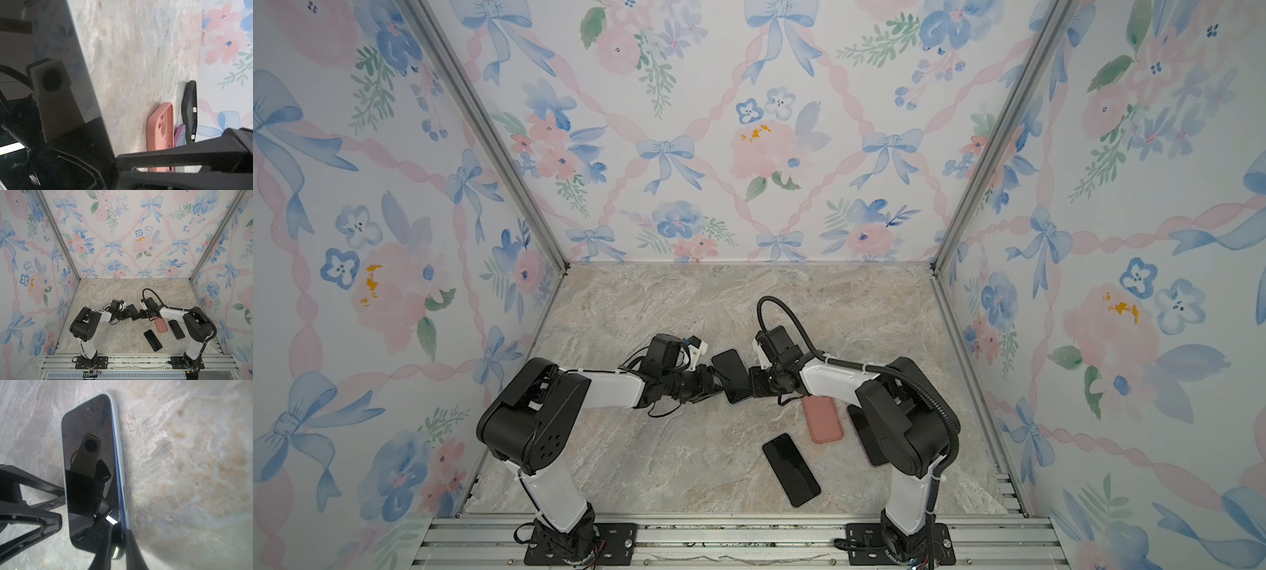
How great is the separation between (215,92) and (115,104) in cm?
56.6

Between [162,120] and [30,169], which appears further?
[162,120]

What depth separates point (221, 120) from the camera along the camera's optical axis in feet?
2.262

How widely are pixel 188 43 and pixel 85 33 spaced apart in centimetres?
36.1

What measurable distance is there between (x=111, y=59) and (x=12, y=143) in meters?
0.109

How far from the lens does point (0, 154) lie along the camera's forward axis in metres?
0.072

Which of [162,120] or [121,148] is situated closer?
[121,148]

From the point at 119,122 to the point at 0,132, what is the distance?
12.2 centimetres

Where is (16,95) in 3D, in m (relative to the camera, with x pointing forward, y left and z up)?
(0.080, 0.047, 0.000)

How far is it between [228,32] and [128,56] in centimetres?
54.3

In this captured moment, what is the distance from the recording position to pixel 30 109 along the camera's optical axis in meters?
0.087

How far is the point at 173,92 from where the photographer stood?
374 millimetres

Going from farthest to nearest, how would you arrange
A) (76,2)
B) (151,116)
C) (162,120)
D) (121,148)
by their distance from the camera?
1. (162,120)
2. (151,116)
3. (121,148)
4. (76,2)

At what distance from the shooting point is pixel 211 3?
26.63 inches

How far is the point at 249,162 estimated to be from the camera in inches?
5.83

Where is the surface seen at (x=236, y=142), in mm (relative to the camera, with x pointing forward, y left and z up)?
(157, -66, -30)

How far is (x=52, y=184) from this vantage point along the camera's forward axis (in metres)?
0.098

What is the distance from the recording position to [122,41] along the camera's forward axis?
18.7cm

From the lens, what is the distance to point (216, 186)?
0.407 ft

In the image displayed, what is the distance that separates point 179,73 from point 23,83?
351mm

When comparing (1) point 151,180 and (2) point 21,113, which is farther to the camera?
(1) point 151,180

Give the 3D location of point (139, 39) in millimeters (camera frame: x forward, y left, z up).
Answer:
(225, -9, 51)

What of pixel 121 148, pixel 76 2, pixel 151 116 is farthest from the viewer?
pixel 151 116
